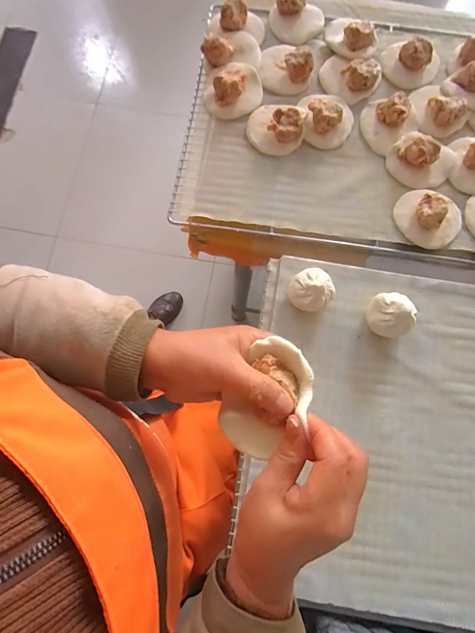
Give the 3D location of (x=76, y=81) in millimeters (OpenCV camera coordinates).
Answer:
(-694, -1008, 1475)

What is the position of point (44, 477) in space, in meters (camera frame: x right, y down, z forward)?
(-0.096, 0.081, 0.171)

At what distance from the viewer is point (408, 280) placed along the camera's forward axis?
454 mm

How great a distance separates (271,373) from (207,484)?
29.0cm

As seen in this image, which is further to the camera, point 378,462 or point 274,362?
point 378,462

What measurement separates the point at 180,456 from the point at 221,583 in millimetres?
254

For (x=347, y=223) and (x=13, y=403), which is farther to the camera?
(x=347, y=223)

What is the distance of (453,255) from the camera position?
1.585 feet

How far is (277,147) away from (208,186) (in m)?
0.119

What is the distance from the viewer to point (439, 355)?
436 mm

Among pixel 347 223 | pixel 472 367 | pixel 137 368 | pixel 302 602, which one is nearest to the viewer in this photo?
pixel 137 368

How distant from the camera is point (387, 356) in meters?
0.435

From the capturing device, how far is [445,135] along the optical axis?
20.34 inches

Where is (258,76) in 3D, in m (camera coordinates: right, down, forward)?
(0.033, -0.374, 0.534)

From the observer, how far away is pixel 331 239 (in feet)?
1.600

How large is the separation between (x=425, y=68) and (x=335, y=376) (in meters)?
0.507

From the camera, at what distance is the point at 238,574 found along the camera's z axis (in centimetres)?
23.4

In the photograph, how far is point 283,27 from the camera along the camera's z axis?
0.572 meters

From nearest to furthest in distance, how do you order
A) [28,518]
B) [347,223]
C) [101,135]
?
[28,518]
[347,223]
[101,135]

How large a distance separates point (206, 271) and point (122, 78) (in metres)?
0.984

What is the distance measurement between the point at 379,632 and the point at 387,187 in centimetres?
54.9

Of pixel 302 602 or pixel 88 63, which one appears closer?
pixel 302 602

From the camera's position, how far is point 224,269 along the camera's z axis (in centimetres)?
131.7
